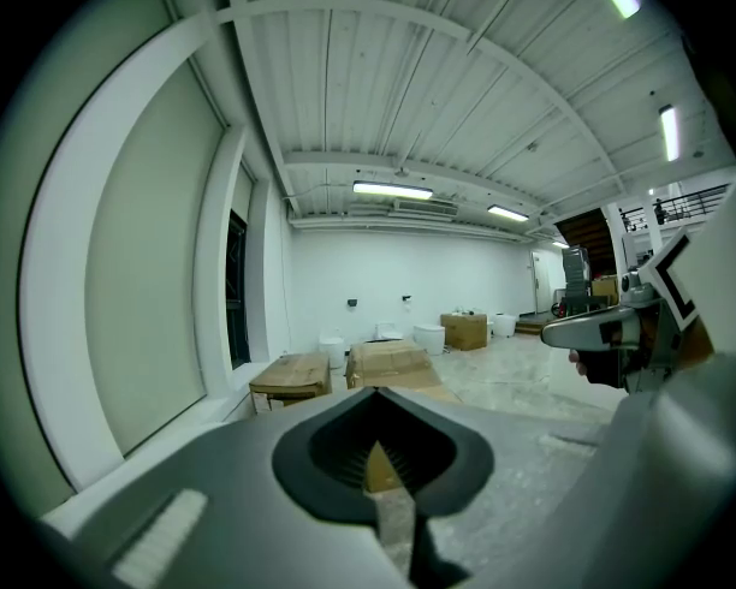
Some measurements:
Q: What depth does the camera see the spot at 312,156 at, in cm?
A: 189.0 cm
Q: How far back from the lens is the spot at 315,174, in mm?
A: 2363 mm
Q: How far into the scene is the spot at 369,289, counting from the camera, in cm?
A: 346.9 cm
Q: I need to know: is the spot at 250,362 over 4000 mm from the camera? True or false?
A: false
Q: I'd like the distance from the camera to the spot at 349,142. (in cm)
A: 182.9 cm
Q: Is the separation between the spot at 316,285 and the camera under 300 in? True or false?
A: true
